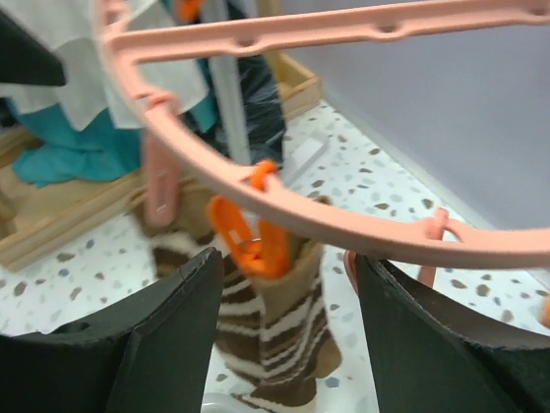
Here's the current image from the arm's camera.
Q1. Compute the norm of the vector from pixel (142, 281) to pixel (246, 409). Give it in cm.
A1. ~26.1 centimeters

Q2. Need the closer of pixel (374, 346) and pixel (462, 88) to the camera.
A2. pixel (374, 346)

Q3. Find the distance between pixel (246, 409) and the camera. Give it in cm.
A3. ~33.1 centimeters

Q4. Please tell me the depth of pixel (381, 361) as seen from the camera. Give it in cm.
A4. ~10.9 centimeters

